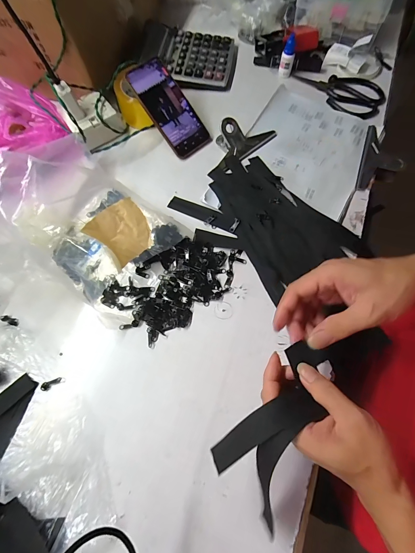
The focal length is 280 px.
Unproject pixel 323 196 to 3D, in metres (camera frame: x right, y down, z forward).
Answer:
(0.189, -0.131, 0.461)

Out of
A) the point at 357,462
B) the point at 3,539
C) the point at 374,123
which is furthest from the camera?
the point at 374,123

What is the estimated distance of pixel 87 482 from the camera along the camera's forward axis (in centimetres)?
33.6

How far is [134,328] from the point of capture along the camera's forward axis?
40.2 cm

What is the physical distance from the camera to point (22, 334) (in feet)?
1.29

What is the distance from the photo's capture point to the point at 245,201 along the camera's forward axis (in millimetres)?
449

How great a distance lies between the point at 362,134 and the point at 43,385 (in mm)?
648

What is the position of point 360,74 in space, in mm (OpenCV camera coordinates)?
(312, -414, 569)

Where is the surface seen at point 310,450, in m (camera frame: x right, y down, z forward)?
(0.088, 0.149, 0.247)

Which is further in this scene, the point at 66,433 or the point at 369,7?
the point at 369,7

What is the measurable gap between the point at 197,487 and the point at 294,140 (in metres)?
0.55

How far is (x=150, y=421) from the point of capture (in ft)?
1.18

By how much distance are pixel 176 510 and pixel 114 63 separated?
777 millimetres

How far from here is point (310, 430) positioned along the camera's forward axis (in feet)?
0.82

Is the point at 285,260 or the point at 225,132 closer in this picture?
the point at 285,260

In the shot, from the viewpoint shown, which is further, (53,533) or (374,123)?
(374,123)

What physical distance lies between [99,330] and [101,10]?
588 mm

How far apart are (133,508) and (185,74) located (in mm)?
710

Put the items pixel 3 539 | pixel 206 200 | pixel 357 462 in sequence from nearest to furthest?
pixel 357 462 < pixel 3 539 < pixel 206 200

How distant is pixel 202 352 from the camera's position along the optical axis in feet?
1.27

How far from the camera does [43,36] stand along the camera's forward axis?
45.2cm

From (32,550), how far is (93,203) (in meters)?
0.45

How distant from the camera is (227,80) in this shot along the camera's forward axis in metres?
0.56
